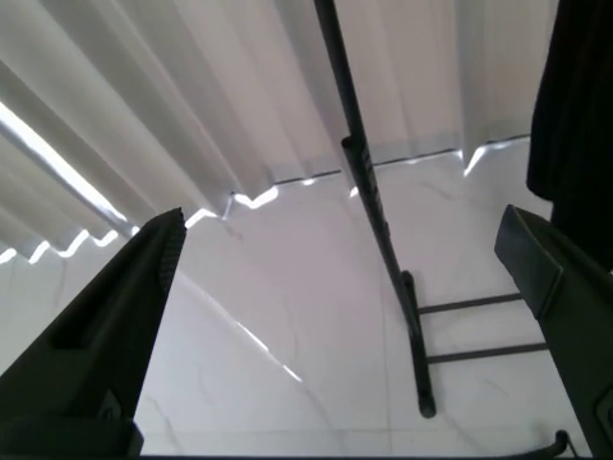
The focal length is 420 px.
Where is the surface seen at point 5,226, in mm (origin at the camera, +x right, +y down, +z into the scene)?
(-1237, -13, 1691)

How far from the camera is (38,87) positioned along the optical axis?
1190 mm

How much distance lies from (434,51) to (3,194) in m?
1.595

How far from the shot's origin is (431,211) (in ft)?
4.386

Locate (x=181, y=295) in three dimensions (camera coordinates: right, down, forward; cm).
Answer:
(-43.6, 23.2, 145.3)

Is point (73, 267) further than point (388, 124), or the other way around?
point (73, 267)

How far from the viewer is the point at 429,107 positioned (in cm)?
131.8

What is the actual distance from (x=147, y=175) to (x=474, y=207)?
1.126 m

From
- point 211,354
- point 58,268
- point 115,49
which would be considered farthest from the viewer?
point 58,268

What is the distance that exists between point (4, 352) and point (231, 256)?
956mm

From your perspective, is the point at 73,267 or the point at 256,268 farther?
the point at 73,267

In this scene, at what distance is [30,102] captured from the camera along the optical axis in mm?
1238

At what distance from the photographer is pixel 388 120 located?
4.509 feet

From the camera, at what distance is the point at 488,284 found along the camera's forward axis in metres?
1.139

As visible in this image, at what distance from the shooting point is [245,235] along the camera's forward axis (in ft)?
5.024

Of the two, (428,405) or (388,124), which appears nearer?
(428,405)

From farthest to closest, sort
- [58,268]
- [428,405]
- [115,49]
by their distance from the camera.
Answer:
[58,268]
[115,49]
[428,405]

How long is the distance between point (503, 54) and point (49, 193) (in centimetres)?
161.1

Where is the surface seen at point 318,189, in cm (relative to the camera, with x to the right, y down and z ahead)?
(4.7, -15.0, 155.0)

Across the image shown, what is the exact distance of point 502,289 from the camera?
1.117m

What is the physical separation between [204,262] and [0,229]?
3.029ft

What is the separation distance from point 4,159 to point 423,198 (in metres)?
1.425

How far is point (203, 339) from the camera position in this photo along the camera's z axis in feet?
4.335
